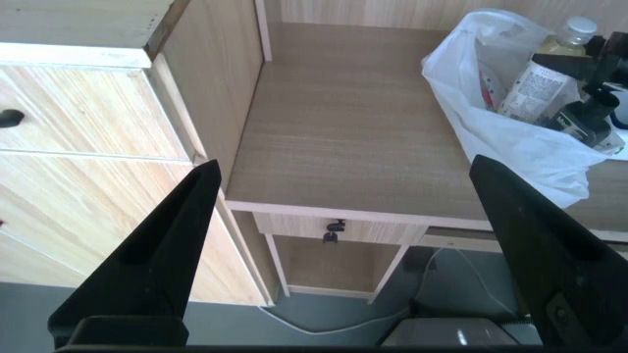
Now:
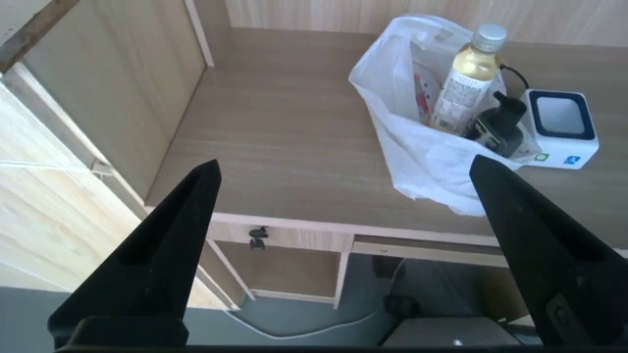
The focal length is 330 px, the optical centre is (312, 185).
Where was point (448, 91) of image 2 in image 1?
[526, 85]
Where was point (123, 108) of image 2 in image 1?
[215, 101]
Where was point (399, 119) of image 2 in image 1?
[483, 112]
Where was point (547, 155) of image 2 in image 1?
[621, 148]
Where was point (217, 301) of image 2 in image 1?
[258, 297]
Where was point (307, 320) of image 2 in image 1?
[343, 315]
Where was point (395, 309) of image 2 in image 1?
[430, 303]
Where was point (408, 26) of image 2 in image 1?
[476, 22]
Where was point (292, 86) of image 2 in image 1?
[354, 81]
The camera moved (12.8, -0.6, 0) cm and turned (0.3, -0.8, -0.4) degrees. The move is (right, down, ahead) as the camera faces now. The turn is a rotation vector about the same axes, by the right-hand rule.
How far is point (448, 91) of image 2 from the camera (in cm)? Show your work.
Match in image 1: (526, 85)
Lens distortion: small
With the camera's turn undone = (526, 85) rotated by (-0.3, 0.8, 0.4) degrees = (533, 87)
Shift in x = 533 - 448 = 85 px
Pixels from centre = 533 - 312 = 221 px
Depth = (focal length * move right - pixels from centre * move ahead) / shift = (330 * 12.8 - 221 * 0) / 85 = (4224 - 0) / 85 = 4224 / 85 = 49.7 cm
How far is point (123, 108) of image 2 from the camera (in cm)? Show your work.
Match in image 1: (215, 101)
Lens distortion: small
With the camera's turn undone = (215, 101) rotated by (-0.3, 0.8, 0.4) degrees = (221, 103)
Shift in x = 221 - 123 = 98 px
Pixels from centre = 221 - 312 = -91 px
Depth = (focal length * move right - pixels from centre * move ahead) / shift = (330 * 12.8 - (-91) * 0) / 98 = (4224 - 0) / 98 = 4224 / 98 = 43.1 cm
